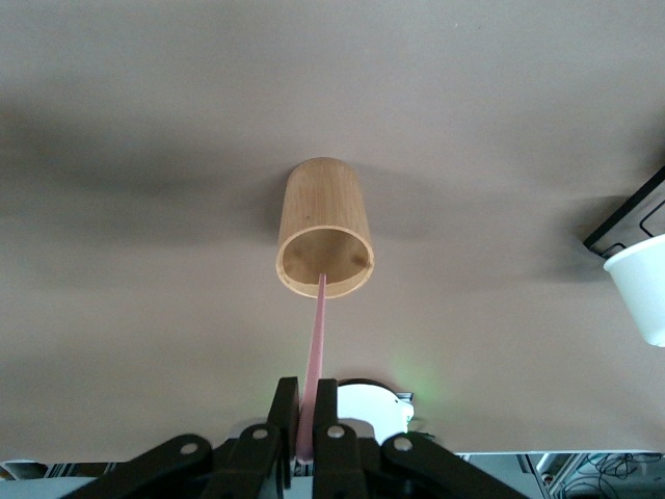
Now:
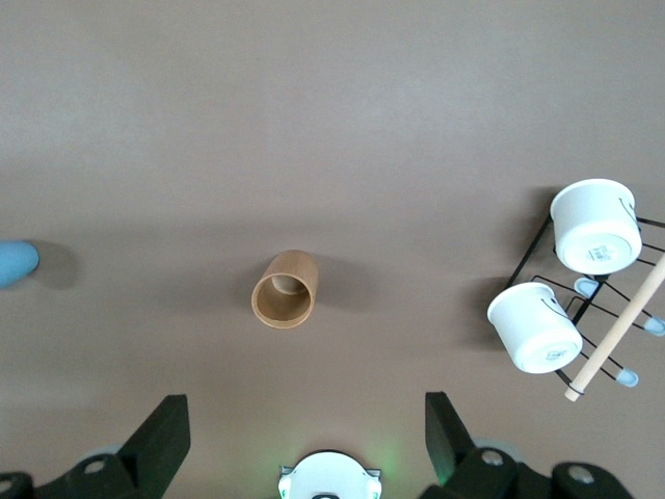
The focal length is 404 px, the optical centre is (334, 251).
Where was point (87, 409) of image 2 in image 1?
[61, 350]
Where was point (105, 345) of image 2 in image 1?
[62, 285]
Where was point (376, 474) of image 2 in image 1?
[406, 396]
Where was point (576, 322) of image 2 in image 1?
out of view
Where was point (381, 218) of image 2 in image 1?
[465, 109]
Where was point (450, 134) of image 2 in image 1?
out of view
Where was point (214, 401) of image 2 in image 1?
[219, 339]
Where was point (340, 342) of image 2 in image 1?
[381, 275]
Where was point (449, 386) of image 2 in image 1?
[510, 318]
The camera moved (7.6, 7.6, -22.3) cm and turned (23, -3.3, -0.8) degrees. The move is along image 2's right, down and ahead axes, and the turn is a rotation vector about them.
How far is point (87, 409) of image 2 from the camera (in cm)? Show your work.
Same point in image 1: (61, 350)
Lens distortion: small
Without the rotation = (61, 350) rotated by (-23, 3.3, 0.8) degrees = (40, 539)
Disparity in y = 539 - 409 = 130 px
Pixels from centre = 539 - 251 = 288 px
Depth = (focal length * move down - pixels from centre * move ahead) / disparity = (404 * 7.6 - 288 * (-22.3)) / 130 = (3070.4 - (-6422.4)) / 130 = 9492.8 / 130 = 73.0 cm
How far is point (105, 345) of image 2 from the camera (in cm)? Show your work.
Same point in image 1: (62, 285)
Lens distortion: small
Without the rotation = (62, 285) rotated by (-23, 3.3, 0.8) degrees = (63, 455)
Disparity in y = 455 - 345 = 110 px
Pixels from centre = 455 - 251 = 204 px
Depth = (focal length * move down - pixels from centre * move ahead) / disparity = (404 * 7.6 - 204 * (-22.3)) / 110 = (3070.4 - (-4549.2)) / 110 = 7619.6 / 110 = 69.3 cm
